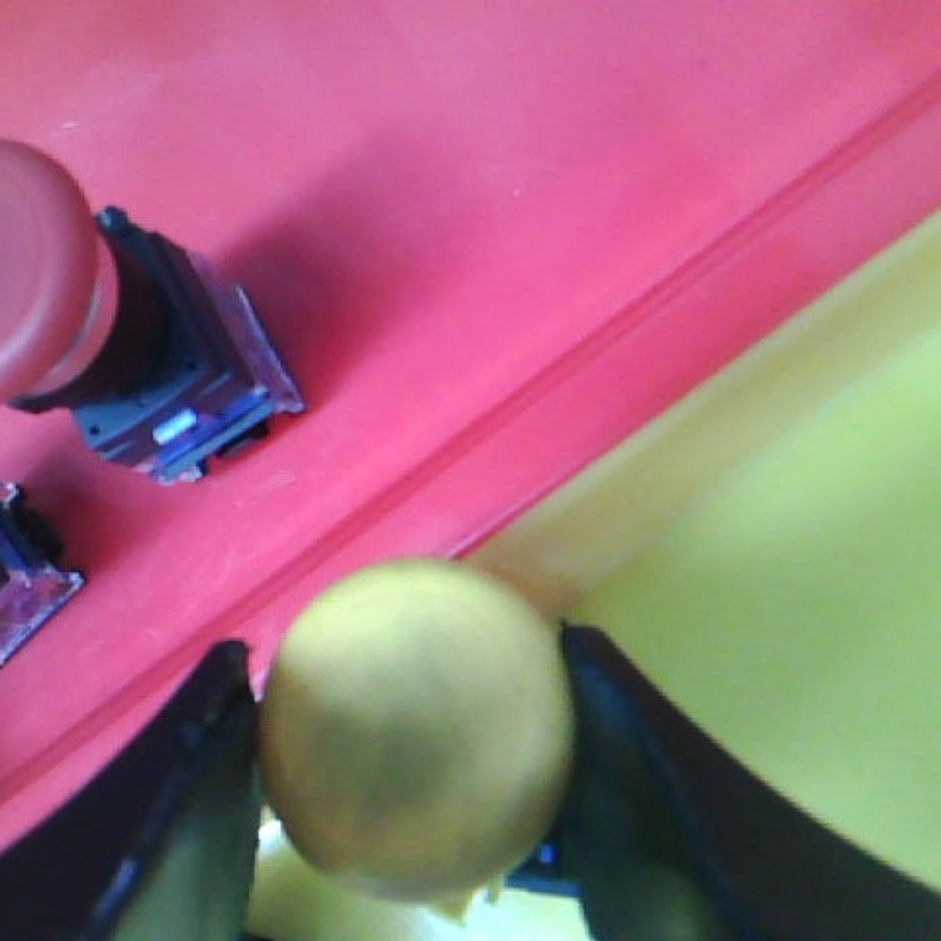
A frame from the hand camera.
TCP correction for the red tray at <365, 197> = Left 11 millimeters; up 49 millimeters
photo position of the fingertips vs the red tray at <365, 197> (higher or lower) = Lower
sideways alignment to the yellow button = Left 1 millimeter
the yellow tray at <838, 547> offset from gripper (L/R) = Right 72 millimeters
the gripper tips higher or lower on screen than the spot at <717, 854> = Higher
